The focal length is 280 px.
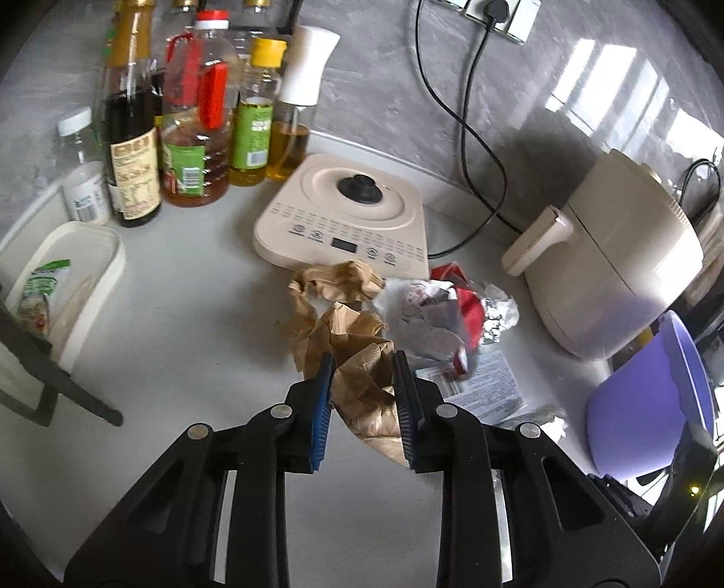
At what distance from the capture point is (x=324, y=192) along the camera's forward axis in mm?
301

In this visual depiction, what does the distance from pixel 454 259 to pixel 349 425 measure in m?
0.279

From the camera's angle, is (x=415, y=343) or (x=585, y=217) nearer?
(x=415, y=343)

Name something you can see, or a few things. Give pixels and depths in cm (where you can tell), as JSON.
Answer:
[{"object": "cream induction hob", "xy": [348, 217], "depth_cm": 28.4}, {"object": "air fryer", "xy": [620, 262]}, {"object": "pale worktop", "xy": [180, 316], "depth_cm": 18.6}]

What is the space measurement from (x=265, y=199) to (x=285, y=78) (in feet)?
0.502

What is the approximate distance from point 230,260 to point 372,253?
0.133m

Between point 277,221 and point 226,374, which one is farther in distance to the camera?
point 277,221

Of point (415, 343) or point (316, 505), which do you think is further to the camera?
point (415, 343)

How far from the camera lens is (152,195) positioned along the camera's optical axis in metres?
0.215

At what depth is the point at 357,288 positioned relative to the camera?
0.214 m

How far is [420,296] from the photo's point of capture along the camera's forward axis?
22.0cm

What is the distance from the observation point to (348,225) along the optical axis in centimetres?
27.5

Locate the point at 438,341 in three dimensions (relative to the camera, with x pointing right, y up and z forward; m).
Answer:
(0.054, -0.036, 0.189)

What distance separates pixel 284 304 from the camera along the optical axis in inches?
8.89

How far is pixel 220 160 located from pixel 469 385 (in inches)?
12.71

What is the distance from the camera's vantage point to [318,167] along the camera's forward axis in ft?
1.094

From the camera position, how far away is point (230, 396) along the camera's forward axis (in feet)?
0.541

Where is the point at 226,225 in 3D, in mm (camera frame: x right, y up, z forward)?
(-140, 67, 261)
